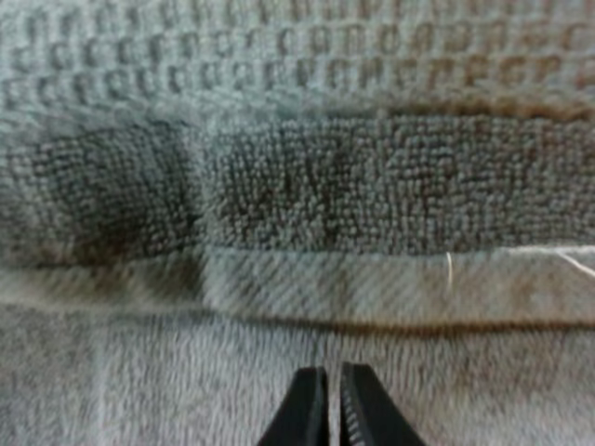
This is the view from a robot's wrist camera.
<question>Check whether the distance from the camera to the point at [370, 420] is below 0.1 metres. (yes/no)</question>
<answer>yes</answer>
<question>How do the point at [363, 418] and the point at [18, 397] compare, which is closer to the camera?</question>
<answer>the point at [363, 418]</answer>
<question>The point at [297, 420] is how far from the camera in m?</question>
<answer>~0.079 metres</answer>
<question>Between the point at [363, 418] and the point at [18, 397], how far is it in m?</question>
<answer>~0.135 metres</answer>
